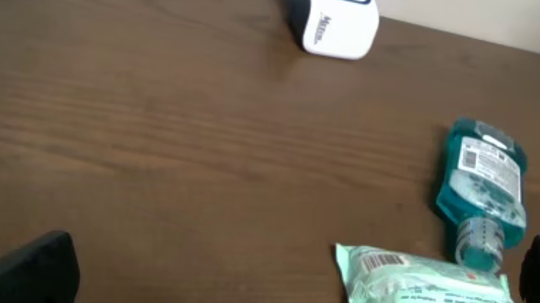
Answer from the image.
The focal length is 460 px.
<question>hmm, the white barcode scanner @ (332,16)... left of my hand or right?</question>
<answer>right</answer>
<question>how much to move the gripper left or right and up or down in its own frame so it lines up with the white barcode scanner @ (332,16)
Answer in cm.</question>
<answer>3.7 cm to the right and 6.8 cm down</answer>
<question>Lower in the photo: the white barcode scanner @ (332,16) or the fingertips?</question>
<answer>the fingertips</answer>
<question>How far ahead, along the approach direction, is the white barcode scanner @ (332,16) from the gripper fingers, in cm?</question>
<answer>about 40.7 cm</answer>
